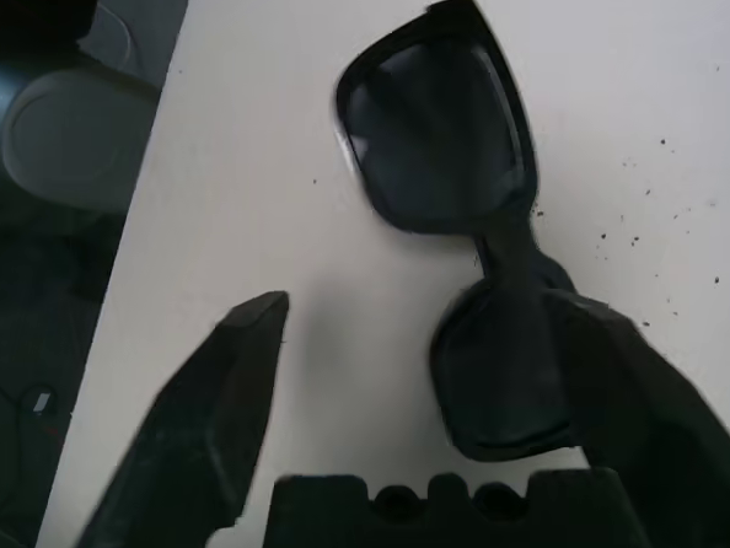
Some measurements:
> How far is the spot at (456, 168) from me, looking through this camera, in meters? Roughly is fine. Just the number.
0.15
> How far is the spot at (361, 466) from me, looking through this camera, in meters? Roughly is fine. Just the number.
0.19
> How far is the spot at (623, 121) from me, looking through this camera, in meters? Roughly is fine. Just the number.
0.15
> How far is the spot at (213, 297) from me, looking through this camera, in meters? Roughly is fine. Just the number.
0.17
> How far is the spot at (572, 82) from me, looking through this camera, in meters? Roughly is fine. Just the number.
0.15
> How far is the spot at (701, 200) from me, looking through this camera, in meters? Roughly is fine. Just the number.
0.16
